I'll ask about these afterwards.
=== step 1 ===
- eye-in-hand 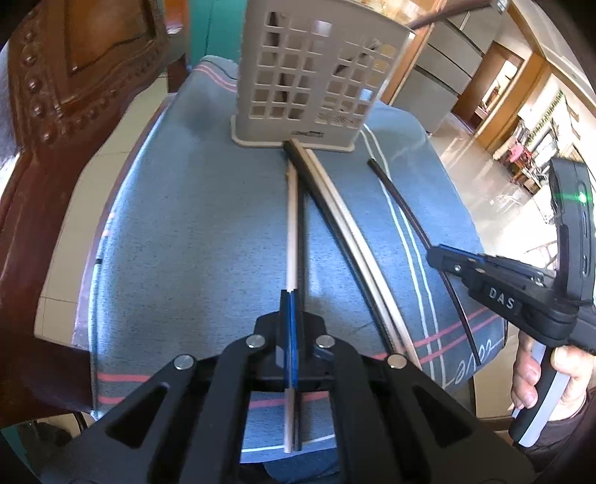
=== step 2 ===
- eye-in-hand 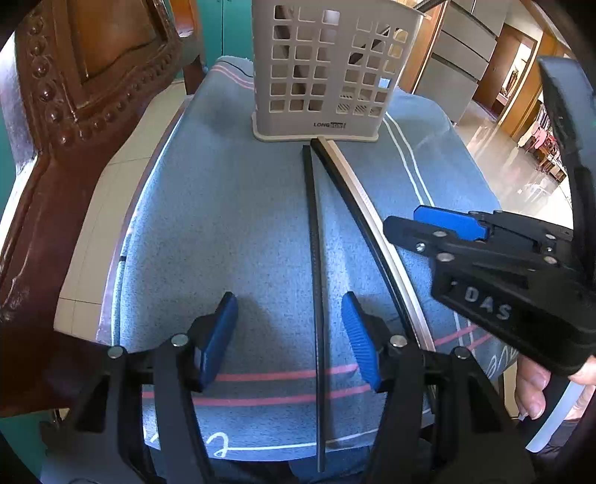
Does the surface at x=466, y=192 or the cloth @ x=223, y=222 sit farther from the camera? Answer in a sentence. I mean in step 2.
It would be the surface at x=466, y=192.

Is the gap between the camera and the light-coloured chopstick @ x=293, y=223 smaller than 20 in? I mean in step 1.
yes

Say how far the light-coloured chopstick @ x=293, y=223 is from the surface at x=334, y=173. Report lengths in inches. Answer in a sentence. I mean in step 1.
I'd say 3.1 in.

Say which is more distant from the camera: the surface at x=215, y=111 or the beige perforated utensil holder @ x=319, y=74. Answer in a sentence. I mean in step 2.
It would be the surface at x=215, y=111.

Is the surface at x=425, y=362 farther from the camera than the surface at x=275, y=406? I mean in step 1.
yes

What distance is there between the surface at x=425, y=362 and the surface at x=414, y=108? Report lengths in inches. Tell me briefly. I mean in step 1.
About 75.5 in.

